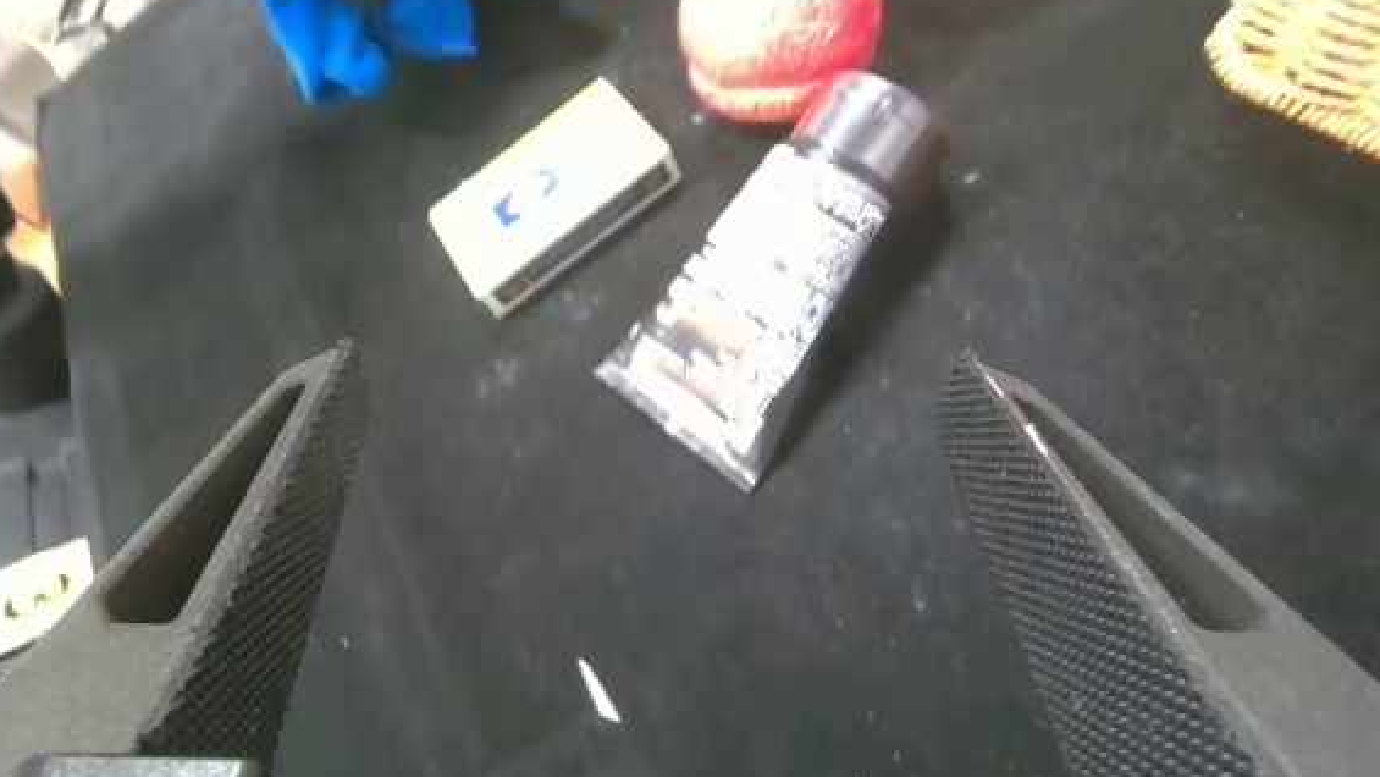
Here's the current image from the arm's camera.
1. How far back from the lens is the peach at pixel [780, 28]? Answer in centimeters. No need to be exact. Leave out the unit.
27
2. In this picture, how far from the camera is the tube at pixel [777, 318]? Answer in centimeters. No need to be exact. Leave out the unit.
25
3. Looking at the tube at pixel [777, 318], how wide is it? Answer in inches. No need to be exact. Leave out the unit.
2
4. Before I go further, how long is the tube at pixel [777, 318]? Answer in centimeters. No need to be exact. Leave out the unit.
13
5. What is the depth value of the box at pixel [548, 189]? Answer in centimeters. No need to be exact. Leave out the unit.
33
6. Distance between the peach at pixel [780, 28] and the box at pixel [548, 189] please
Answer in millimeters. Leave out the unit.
110
